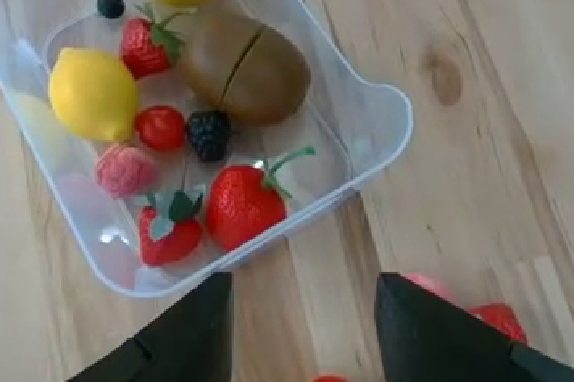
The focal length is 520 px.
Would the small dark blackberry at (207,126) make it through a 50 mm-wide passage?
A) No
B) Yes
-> B
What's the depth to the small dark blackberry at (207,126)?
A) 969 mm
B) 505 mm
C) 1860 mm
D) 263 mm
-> D
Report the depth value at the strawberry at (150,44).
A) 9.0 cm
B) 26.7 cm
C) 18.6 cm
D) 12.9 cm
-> B
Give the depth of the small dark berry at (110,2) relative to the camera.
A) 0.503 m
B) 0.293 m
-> B
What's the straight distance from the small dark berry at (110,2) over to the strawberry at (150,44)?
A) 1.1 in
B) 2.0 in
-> B
